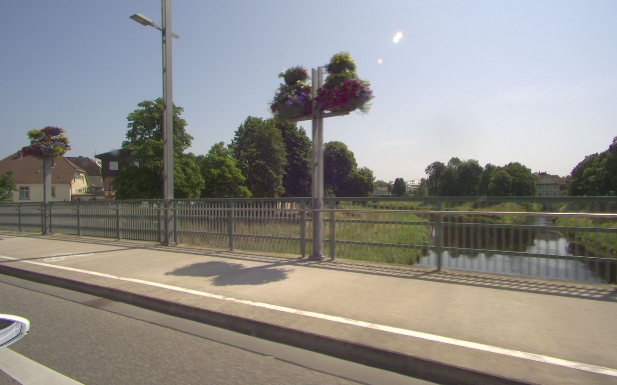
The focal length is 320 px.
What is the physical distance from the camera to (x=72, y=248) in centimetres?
893

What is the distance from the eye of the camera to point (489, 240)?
523 centimetres

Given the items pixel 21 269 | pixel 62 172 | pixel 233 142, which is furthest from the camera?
pixel 62 172

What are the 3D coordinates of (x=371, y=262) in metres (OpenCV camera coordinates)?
(5.85, 5.74, 29.47)

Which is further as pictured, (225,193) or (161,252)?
(225,193)

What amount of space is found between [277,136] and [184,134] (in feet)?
56.3

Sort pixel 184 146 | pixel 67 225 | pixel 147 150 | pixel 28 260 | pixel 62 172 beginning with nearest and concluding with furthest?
pixel 28 260 < pixel 67 225 < pixel 147 150 < pixel 184 146 < pixel 62 172

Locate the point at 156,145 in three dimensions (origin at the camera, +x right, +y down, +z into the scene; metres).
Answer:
(-15.61, -5.22, 32.32)

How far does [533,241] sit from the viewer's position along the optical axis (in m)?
5.01

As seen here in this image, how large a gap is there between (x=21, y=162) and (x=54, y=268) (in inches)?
2728

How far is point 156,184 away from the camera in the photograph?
106 feet

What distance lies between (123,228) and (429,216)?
9.49 meters

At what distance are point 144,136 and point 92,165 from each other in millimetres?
44443

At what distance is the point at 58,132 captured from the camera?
12.4 metres

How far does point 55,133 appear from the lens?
1238cm

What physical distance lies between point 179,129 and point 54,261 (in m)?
30.2

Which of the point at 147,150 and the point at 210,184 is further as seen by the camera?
the point at 210,184

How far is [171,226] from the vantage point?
30.2ft

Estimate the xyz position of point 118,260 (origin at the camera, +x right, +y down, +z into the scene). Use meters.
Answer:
(-4.34, 1.35, 7.19)

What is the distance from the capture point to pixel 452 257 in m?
5.57

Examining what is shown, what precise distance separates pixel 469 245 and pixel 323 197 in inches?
116

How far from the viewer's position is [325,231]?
6727 mm

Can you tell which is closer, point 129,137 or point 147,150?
point 147,150
